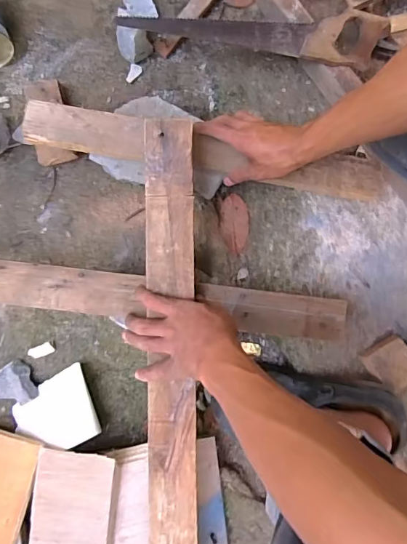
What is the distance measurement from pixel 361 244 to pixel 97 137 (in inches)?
17.35

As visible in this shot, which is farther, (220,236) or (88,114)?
(220,236)

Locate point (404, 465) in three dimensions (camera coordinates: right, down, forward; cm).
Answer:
(29.7, 27.6, 67.4)

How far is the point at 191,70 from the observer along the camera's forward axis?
0.70 m

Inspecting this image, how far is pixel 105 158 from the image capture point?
0.61 m

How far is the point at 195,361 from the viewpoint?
0.47 m

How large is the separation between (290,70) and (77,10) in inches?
15.38

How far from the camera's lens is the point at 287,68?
2.270 feet

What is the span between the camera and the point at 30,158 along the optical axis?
682 millimetres

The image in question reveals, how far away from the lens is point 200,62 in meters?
0.70

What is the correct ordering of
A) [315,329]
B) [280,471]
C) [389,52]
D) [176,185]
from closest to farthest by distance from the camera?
[280,471], [176,185], [315,329], [389,52]

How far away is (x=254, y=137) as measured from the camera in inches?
20.67

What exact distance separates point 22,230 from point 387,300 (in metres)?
0.59

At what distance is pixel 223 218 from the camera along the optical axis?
0.71 meters

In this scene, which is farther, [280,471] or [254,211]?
[254,211]

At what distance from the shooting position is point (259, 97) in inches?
27.39

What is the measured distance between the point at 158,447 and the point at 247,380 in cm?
24.4

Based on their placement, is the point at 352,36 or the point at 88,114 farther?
the point at 352,36

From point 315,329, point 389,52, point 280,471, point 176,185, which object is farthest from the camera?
point 389,52

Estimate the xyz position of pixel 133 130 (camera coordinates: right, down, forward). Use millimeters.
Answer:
(-98, -200, 573)

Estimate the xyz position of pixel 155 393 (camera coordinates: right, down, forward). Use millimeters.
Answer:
(-58, 143, 552)

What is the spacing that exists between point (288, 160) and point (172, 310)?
0.23 m

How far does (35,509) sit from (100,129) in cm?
52.0
